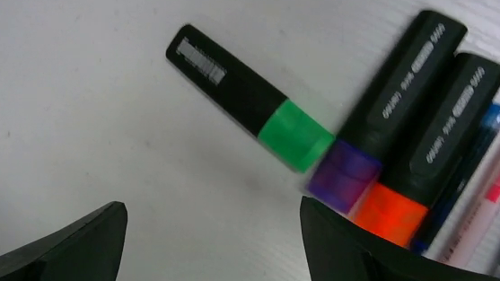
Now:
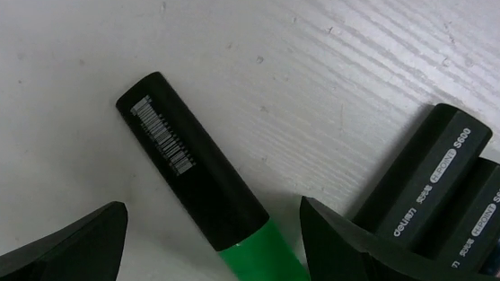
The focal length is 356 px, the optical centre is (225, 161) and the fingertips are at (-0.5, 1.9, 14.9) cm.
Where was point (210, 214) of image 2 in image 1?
[241, 106]
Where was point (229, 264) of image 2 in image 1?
[263, 141]
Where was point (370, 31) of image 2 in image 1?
out of view
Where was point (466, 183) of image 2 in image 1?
[446, 72]
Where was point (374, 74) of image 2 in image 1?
out of view
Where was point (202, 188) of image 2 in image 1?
[235, 89]
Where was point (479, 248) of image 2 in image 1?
[461, 127]
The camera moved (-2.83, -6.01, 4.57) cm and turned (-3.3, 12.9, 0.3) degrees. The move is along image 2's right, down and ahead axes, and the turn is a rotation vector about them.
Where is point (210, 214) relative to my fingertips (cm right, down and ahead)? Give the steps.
Same point in image 1: (241, 106)
Lens distortion: small
Corrected for the turn = (241, 106) rotated by (3.3, -12.9, -0.3) degrees = (159, 84)
Shift in y = 84 − 214 = -130 px
Pixels from centre = 84 − 161 = -77 px
Depth = (focal length × move down − pixels from centre × move ahead) / shift = (356 × (-6.01) − (-77) × 4.57) / (-130) = (-2139.56 − (-351.89)) / (-130) = -1787.67 / (-130) = 13.8 cm
Right of the camera = (x − centre x) × depth / focal length = (210 − 225) × 13.8 / 356 = -0.6 cm
Down from the camera = (y − centre y) × depth / focal length = (214 − 161) × 13.8 / 356 = 2.1 cm
Offset = (right, down, depth) − fingertips = (-0.6, 2.1, 13.8) − (-0.5, 1.9, 14.9) = (-0.1, 0.2, -1.1) cm
Would closing now pinch that exact spot? yes
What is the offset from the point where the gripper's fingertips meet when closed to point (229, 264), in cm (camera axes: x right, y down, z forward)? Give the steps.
Same point in image 1: (263, 141)
Lens distortion: small
Corrected for the turn = (263, 141) rotated by (3.3, -12.9, -0.3) degrees = (182, 120)
Shift in y = 120 − 264 = -144 px
Pixels from centre = 120 − 161 = -41 px
Depth = (focal length × move down − pixels from centre × move ahead) / shift = (356 × (-6.01) − (-41) × 4.57) / (-144) = (-2139.56 − (-187.37)) / (-144) = -1952.19 / (-144) = 13.6 cm
Right of the camera = (x − centre x) × depth / focal length = (229 − 225) × 13.6 / 356 = 0.2 cm
Down from the camera = (y − centre y) × depth / focal length = (264 − 161) × 13.6 / 356 = 3.9 cm
Offset = (right, down, depth) − fingertips = (0.2, 3.9, 13.6) − (-0.5, 1.9, 14.9) = (0.7, 2.0, -1.3) cm
Would closing now pinch that exact spot? yes
